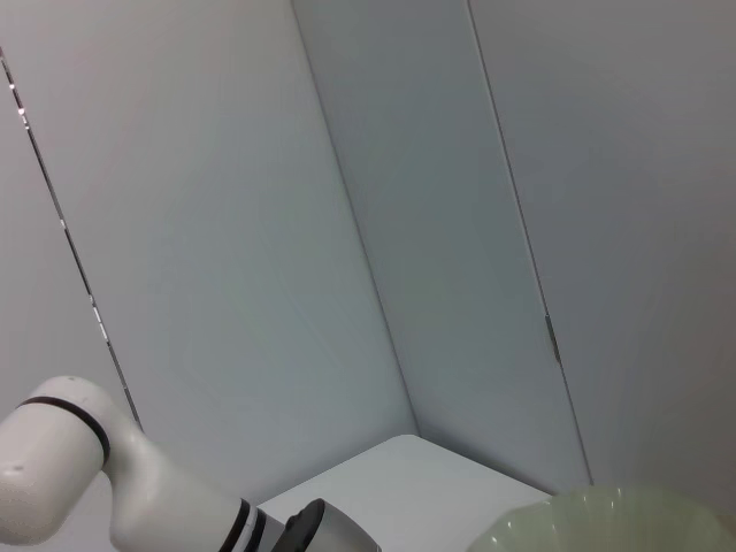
For this image, determine the depth of the spot at (419, 151).
75.7 centimetres
What's the distance from my viewpoint to the spot at (561, 293)?
62.0 centimetres
Give the depth of the spot at (533, 21) relative to the camera.
53.8 centimetres
Give me the range from the camera to the spot at (50, 224).
82.2 centimetres
The spot at (419, 151) to the spot at (533, 21), how far?
23.8 centimetres
How far back from the lens is the spot at (531, 113)?
57.3 centimetres
Tell me if the spot at (484, 231) is nearer to the camera than 44 centimetres. (yes/no)
no
What's the z-distance of the spot at (697, 161) from the camera?
45.2 centimetres
